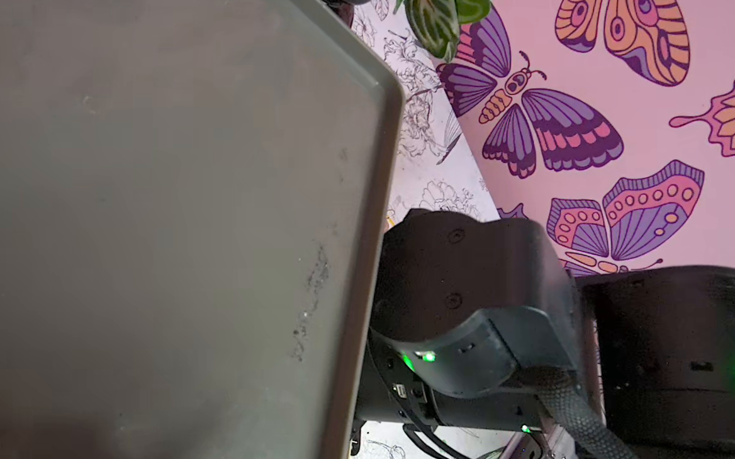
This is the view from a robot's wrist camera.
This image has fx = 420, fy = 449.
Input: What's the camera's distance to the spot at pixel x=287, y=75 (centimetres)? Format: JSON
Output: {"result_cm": 17.3}
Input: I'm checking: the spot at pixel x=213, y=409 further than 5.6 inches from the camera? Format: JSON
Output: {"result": false}
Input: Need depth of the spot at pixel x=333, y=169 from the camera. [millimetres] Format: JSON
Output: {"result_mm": 176}
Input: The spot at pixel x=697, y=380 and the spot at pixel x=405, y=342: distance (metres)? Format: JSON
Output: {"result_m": 0.112}
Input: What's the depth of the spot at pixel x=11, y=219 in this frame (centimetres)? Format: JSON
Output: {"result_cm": 8.8}
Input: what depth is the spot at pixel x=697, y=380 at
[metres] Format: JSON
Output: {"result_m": 0.193}
